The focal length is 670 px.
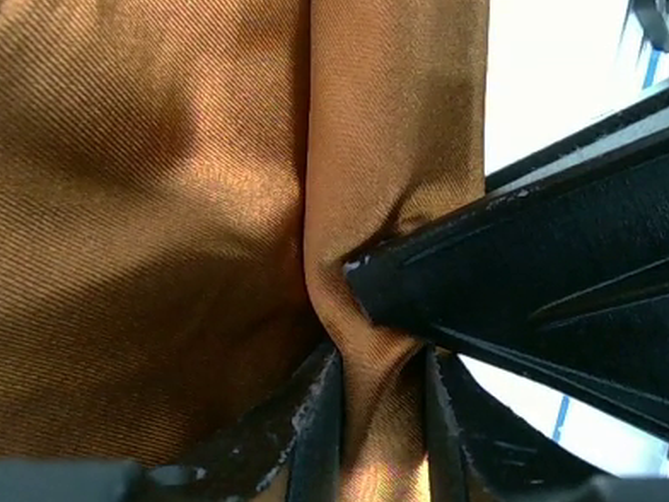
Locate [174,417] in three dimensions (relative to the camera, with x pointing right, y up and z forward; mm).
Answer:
(-29, -31, 124)

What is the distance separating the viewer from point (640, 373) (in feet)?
0.369

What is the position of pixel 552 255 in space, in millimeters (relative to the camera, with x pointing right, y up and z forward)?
(37, -1, 113)

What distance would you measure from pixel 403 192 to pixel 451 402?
0.045 meters

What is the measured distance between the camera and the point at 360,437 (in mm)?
140

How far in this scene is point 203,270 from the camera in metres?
0.119

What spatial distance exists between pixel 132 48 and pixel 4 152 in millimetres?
24

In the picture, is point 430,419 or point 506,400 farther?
point 506,400

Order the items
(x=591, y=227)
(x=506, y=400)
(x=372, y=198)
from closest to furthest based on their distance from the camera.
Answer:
(x=591, y=227)
(x=372, y=198)
(x=506, y=400)

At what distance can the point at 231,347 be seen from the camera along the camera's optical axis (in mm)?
132

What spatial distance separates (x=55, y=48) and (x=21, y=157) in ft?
0.050

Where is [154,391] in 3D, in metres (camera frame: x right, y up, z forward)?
(-0.032, -0.025, 0.120)

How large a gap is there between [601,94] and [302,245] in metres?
0.178

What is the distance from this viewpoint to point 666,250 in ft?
0.343

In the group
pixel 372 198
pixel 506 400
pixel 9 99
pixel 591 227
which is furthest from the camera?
pixel 506 400

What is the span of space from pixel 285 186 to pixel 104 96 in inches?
1.62

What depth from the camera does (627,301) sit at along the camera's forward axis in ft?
0.356

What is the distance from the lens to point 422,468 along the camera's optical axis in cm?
14.9

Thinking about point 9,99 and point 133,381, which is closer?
point 9,99

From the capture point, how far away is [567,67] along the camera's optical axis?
8.92 inches

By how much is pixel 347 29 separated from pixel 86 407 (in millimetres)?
79

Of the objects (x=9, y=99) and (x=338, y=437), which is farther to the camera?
(x=338, y=437)

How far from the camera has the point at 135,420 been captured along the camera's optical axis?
11.8 centimetres
